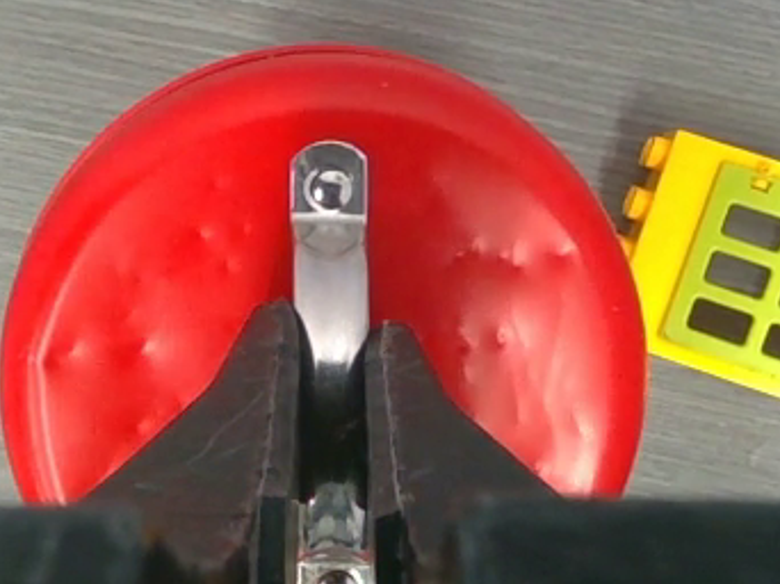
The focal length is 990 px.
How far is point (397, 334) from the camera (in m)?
0.132
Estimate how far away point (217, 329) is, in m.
0.154
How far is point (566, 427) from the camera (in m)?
0.155
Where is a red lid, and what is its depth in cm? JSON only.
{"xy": [158, 245], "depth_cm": 15.2}
